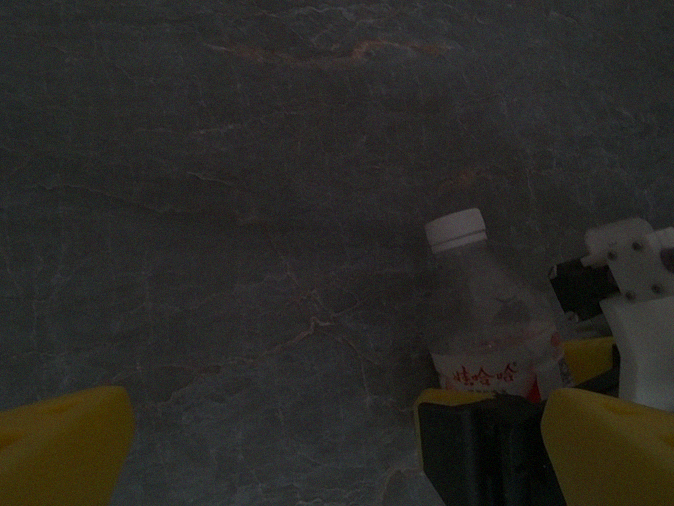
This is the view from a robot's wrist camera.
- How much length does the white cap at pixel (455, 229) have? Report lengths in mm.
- 32mm
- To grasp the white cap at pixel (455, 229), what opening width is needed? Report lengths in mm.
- 18mm
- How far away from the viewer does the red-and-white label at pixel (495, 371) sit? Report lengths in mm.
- 199mm
